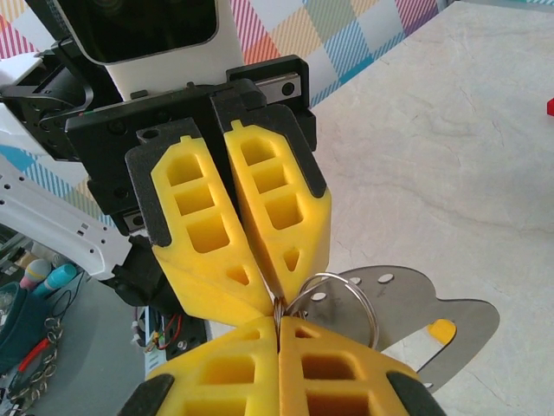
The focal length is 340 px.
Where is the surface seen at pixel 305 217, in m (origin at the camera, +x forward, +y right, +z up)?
(0.102, 0.010, -0.003)

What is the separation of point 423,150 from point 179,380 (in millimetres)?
509

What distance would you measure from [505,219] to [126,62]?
0.409 metres

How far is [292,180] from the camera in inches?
4.22

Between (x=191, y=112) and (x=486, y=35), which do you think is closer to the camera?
(x=191, y=112)

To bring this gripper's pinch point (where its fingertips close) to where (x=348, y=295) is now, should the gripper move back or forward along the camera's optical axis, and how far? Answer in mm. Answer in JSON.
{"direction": "forward", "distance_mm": 24}

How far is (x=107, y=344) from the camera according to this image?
24.08 inches

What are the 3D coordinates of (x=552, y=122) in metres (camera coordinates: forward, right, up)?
(0.415, 0.344, 0.106)

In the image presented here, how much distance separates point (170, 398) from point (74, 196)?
781mm

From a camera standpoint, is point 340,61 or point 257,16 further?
point 340,61

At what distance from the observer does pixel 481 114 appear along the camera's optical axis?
47.8cm

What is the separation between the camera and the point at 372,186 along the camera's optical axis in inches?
19.95

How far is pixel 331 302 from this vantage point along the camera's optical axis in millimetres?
114

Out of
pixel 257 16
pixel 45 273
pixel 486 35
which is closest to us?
pixel 486 35

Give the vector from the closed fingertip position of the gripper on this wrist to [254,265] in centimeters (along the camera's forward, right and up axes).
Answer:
(0.2, -0.6, 1.9)

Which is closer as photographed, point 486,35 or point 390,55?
point 486,35

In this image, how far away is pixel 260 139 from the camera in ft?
0.374

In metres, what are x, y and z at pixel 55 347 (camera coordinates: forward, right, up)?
(0.683, -0.440, -0.279)

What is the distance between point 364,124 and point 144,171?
55.4 cm

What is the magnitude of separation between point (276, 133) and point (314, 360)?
73 millimetres

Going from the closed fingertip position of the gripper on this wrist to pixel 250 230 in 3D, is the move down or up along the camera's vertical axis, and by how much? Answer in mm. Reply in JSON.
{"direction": "up", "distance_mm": 28}

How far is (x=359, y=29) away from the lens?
72.3 centimetres

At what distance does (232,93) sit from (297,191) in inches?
1.85

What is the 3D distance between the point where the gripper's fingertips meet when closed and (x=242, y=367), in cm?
2.2

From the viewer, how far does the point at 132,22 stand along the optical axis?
0.323 ft

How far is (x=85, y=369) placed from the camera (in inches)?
23.73

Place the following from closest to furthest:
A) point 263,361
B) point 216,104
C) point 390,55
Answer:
point 263,361
point 216,104
point 390,55
